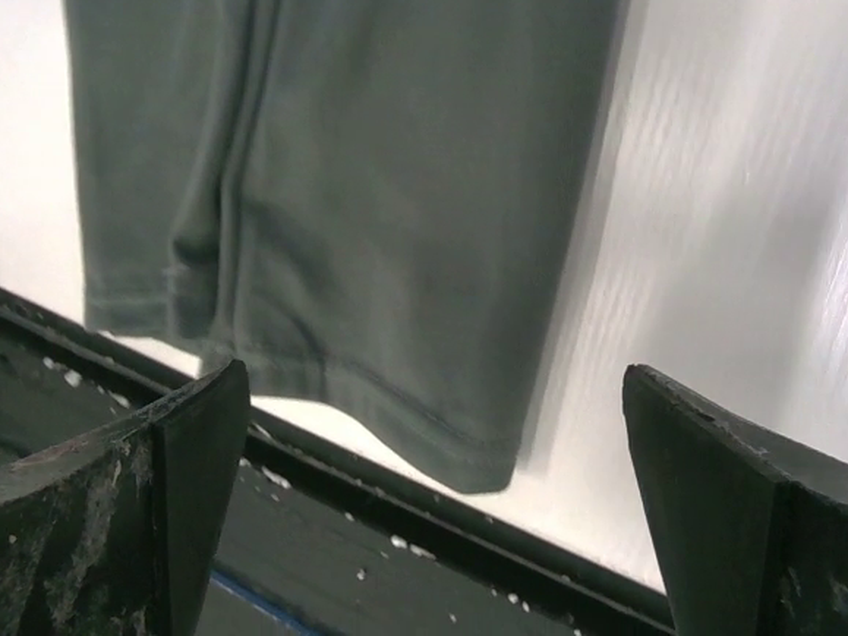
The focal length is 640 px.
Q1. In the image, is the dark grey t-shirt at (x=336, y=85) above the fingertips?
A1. yes

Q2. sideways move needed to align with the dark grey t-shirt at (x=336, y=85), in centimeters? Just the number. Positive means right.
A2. -3.3

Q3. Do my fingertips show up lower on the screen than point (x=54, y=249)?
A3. yes

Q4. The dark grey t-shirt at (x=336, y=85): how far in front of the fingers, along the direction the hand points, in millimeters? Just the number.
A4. 103

